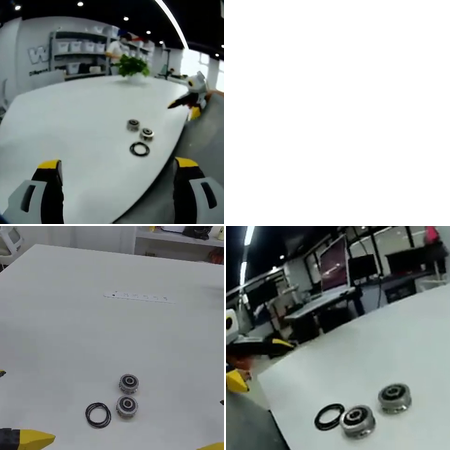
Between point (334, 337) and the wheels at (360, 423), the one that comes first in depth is the wheels at (360, 423).
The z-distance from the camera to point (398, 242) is 363.2 centimeters.
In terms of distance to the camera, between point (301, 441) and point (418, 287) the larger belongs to point (418, 287).
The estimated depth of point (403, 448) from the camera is 17.5 centimeters.
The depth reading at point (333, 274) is 93.2 centimeters.
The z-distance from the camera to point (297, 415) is 31.5 centimeters.
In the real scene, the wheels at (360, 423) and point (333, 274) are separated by 82.3 centimeters, point to point.
